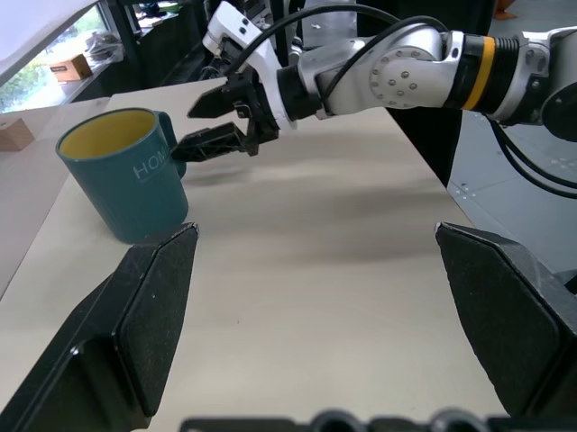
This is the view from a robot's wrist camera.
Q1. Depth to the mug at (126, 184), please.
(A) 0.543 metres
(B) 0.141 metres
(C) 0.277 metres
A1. C

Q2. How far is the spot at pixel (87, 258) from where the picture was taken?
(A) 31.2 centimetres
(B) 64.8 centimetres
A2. A

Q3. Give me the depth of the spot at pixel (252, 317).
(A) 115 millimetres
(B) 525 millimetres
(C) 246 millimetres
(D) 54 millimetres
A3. C

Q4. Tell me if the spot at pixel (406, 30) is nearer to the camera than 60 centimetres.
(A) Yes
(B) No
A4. A

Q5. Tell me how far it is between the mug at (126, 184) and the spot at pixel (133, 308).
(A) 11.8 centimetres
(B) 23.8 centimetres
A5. B

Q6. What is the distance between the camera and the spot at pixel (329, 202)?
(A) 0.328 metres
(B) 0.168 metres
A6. A

